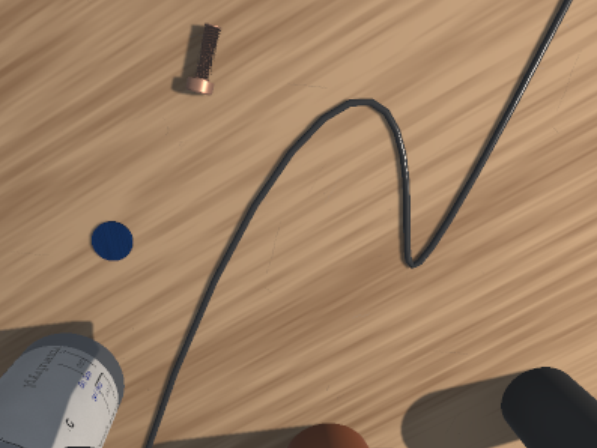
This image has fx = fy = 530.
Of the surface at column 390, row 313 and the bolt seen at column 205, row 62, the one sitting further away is the surface at column 390, row 313.
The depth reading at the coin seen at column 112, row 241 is 10.3 in.
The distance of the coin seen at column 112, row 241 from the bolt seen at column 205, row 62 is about 3.9 in.
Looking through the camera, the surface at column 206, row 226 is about 10.5 in away.
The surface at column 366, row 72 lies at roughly 10.1 in from the camera.
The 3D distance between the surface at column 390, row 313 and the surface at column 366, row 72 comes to 4.9 in.
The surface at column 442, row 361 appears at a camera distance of 11.6 in.
